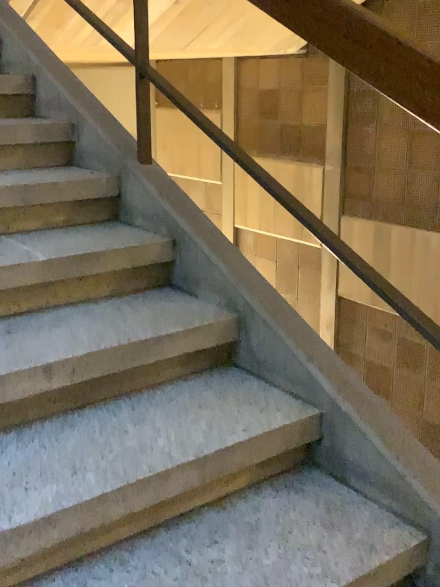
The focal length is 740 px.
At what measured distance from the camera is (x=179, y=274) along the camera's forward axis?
2177mm

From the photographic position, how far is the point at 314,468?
183cm

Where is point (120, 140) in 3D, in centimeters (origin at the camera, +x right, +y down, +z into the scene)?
(-33, -51, 240)

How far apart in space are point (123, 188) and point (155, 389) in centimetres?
76

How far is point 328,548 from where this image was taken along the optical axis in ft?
5.00

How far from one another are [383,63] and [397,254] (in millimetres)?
3352

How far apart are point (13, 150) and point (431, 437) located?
10.8 ft

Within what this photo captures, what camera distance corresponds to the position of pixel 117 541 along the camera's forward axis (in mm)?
1515

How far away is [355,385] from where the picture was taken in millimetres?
1814

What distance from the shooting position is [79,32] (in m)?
3.52

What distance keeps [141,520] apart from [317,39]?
1.10 m

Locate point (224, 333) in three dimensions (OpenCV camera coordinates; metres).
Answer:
(0.01, 0.11, 1.98)

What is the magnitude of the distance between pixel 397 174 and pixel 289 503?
131 inches

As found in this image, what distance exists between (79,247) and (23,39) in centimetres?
125

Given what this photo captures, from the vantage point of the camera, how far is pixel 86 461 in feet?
5.05

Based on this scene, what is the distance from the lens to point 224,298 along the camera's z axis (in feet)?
6.66

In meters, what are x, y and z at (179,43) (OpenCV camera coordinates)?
(-0.23, -1.41, 4.06)

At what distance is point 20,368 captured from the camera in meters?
1.65

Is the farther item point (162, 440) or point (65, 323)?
point (65, 323)
